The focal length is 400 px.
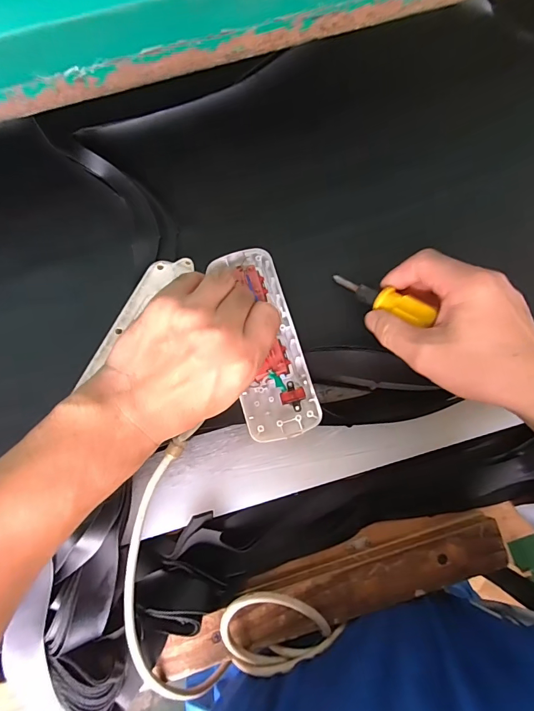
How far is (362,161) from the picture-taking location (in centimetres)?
37.2

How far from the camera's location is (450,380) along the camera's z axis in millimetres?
264

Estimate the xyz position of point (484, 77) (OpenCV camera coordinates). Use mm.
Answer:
(234, -298, 425)

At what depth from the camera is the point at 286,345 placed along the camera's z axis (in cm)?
33.0

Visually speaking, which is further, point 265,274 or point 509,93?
point 509,93

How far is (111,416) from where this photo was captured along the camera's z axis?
21.8 centimetres

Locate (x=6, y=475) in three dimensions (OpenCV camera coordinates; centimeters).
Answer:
(-12.6, 5.8, 19.2)

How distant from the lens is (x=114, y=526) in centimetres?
30.0

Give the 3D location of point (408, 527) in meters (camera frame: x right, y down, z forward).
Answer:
(0.128, 0.156, 0.360)

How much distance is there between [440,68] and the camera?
43.4 cm

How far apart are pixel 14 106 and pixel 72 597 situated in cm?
36.8

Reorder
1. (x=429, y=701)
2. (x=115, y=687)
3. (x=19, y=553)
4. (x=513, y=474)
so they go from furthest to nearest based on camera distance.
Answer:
(x=513, y=474), (x=115, y=687), (x=429, y=701), (x=19, y=553)

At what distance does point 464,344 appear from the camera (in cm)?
25.3

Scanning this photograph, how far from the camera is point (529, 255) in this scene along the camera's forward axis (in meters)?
0.397

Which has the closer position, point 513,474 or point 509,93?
point 513,474

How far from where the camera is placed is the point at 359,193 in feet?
1.210

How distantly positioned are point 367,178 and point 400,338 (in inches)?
6.88

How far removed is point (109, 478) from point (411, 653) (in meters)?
0.221

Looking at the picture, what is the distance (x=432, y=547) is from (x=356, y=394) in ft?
0.456

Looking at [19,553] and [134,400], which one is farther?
[134,400]

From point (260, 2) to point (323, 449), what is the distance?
1.166 ft

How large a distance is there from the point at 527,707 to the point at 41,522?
25.8 cm

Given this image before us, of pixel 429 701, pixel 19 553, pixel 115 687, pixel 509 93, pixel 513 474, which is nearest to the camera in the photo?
pixel 19 553
